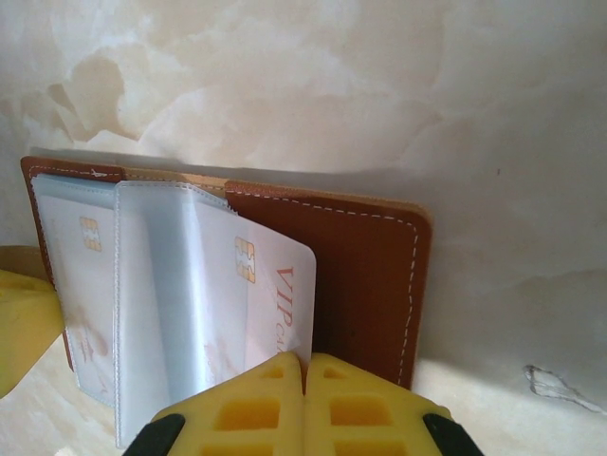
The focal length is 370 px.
> Need to know the nearer one: the spot at pixel x=140, y=50 or the spot at pixel x=25, y=274.
the spot at pixel x=140, y=50
> Give an estimate of the distance between the VIP card at x=276, y=295 and the spot at pixel x=140, y=50. Round it. Say it as you would aloud.
eight centimetres
> Estimate the camera's range to the VIP card at x=276, y=295. Round it. Say it as you would aloud.
ten centimetres
> How much farther off is the spot at pixel x=6, y=134 than the spot at pixel x=553, y=104? Round it. Say it as you would aloud.
eight centimetres
> 20 centimetres: is the spot at pixel x=271, y=222 farther than that from the camera?
no
> how far away is the spot at pixel x=244, y=62 from the spot at pixel x=271, y=222
Round it. Say it as you would aloud.
four centimetres
